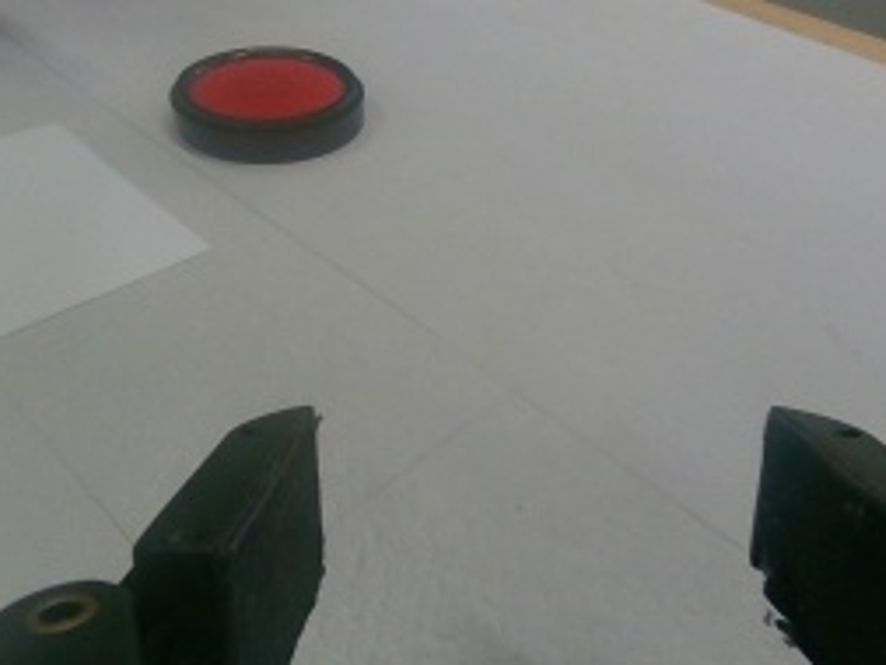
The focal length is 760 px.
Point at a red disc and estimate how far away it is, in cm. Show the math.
Location: (264, 89)
Endpoints: (190, 89), (344, 89)
Size in pixels = 344 - 190 = 154 px
Real size ≈ 5.5 cm
Depth = focal length × real size / size in pixels = 760 × 5.5 / 154 = 27.1 cm
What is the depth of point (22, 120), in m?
0.273
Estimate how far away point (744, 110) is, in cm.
31.4
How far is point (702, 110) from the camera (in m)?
0.312
